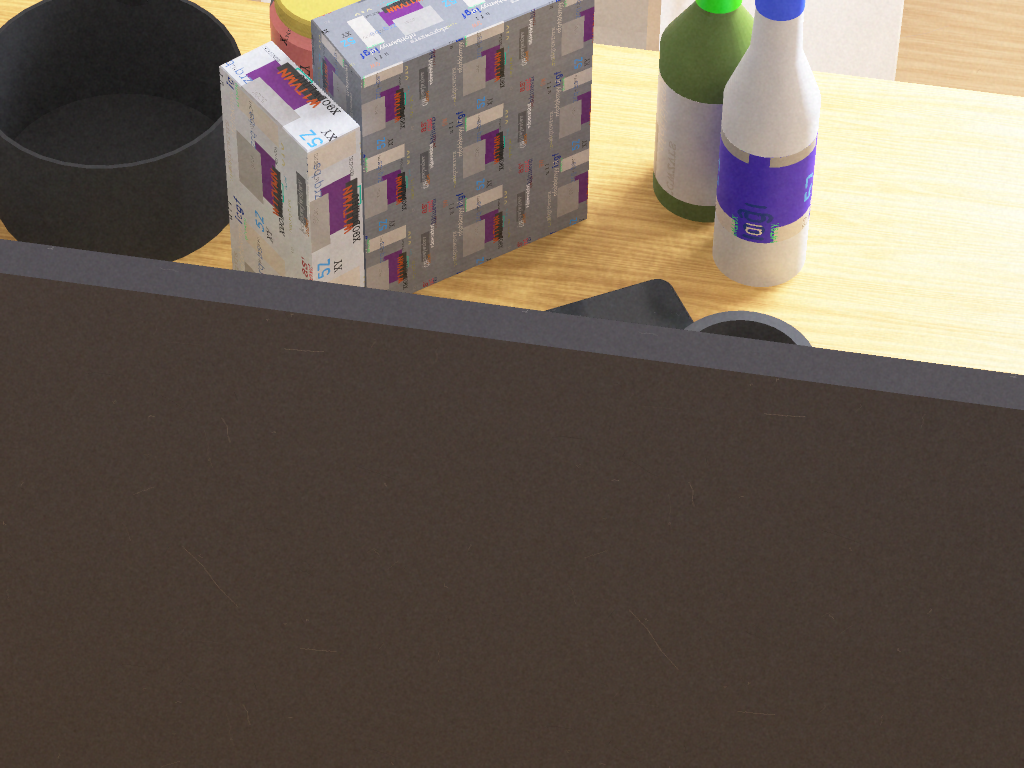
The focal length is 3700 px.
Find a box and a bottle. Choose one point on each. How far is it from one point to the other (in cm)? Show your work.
Box: at (290, 172), depth: about 221.3 cm
Bottle: at (767, 152), depth: about 227.0 cm
Gap across the image: about 29.0 cm
Depth gap = 227.0 - 221.3 = 5.7 cm
Total distance = sqrt(gap across the image^2 + depth gap^2) = sqrt(29.0^2 + 5.7^2) = 29.6 cm
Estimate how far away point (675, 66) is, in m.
2.313
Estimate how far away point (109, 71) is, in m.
2.451
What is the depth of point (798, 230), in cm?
233.3
